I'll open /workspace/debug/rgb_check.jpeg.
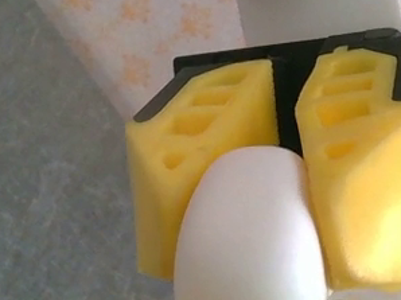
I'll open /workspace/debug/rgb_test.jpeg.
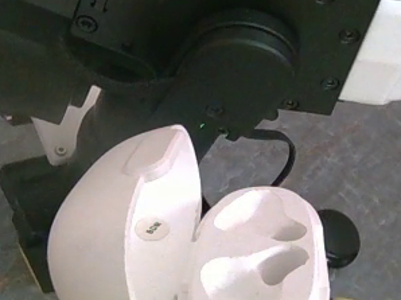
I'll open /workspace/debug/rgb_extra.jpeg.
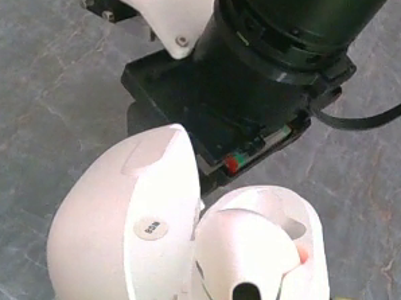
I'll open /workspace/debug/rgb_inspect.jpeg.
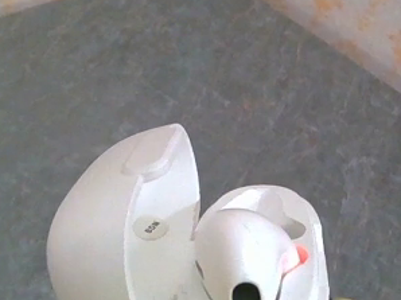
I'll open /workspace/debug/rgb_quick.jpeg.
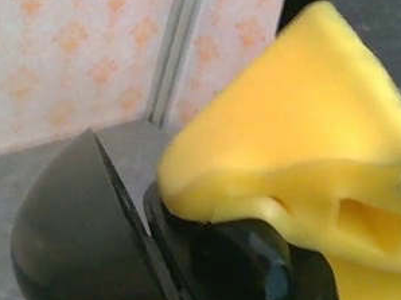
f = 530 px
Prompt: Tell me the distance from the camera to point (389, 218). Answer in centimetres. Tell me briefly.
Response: Approximately 7.5cm.

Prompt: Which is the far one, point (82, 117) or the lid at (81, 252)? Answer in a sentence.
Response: Point (82, 117), it's more distant.

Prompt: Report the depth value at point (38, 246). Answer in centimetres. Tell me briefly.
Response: 6.7cm.

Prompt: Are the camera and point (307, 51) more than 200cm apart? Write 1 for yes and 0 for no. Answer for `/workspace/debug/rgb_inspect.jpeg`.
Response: 0

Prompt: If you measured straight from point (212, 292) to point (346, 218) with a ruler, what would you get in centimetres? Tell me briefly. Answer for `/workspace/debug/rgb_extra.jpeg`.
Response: Estimated: 33.8cm.

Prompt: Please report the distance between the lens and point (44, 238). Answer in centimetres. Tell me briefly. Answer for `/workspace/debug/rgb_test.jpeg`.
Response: Approximately 26.7cm.

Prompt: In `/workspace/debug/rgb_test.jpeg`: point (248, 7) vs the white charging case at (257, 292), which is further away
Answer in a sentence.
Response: Point (248, 7) lies farther out.

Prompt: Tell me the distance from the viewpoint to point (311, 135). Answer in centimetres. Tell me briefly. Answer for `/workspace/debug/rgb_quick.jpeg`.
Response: Approximately 6.9cm.

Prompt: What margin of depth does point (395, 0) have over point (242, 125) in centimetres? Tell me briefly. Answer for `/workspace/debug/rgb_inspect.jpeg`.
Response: Roughly 11.8cm farther from the camera.

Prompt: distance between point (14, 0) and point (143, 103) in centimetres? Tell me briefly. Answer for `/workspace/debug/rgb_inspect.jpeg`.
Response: Roughly 20.9cm.

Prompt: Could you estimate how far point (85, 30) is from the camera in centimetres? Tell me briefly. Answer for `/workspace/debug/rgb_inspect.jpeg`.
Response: 62.5cm or so.

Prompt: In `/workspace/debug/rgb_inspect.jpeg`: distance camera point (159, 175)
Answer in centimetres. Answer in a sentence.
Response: The depth is 7.9cm.

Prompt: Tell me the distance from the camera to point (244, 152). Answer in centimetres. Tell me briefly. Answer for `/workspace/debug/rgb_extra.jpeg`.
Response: Estimated at 23.8cm.

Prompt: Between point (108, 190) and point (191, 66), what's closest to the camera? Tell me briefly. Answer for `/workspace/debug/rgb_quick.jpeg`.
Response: Point (108, 190), I think.

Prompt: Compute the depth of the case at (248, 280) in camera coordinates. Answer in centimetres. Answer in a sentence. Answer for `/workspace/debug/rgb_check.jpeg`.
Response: That's 6.8cm.

